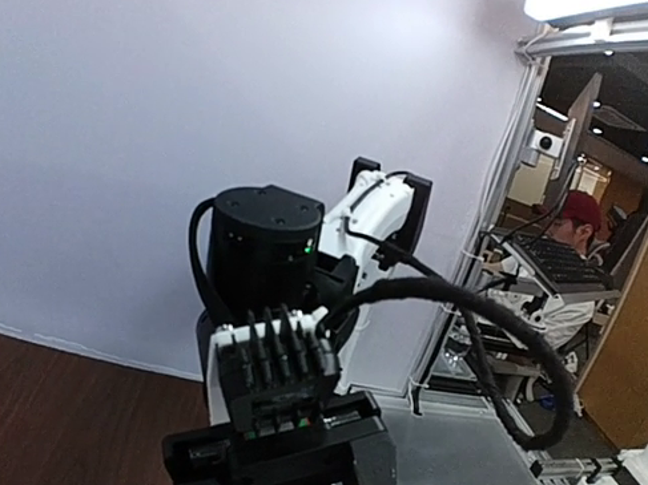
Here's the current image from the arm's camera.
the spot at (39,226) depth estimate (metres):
0.69
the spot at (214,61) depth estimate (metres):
0.66
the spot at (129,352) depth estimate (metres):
0.78
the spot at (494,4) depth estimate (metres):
0.67
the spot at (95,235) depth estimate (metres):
0.71
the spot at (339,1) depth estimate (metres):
0.65
